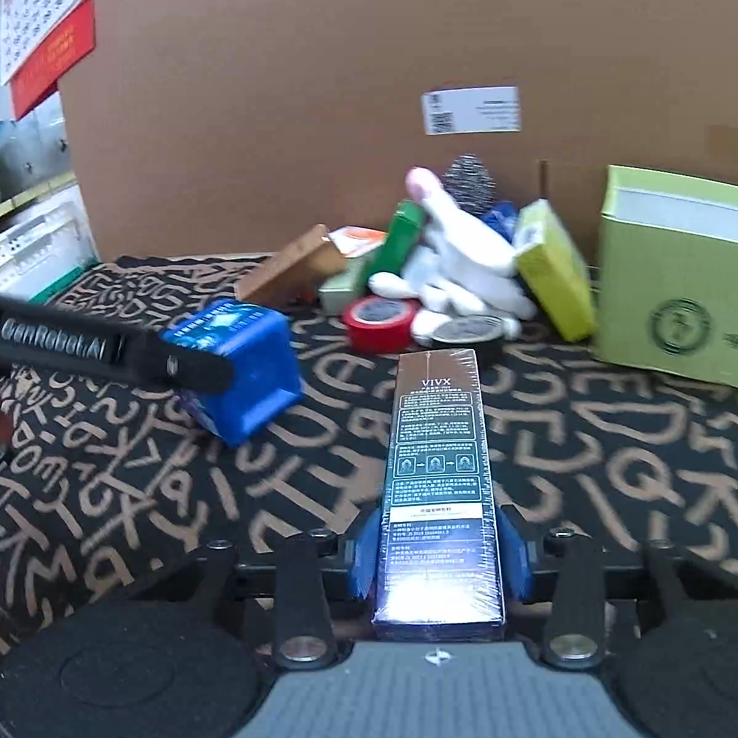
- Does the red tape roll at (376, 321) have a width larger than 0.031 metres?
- yep
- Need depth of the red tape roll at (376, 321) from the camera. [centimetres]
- 27.3 centimetres
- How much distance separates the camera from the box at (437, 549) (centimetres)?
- 11.8 centimetres
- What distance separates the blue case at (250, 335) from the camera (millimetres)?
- 199 millimetres
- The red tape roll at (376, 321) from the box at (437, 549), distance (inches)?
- 7.2 inches
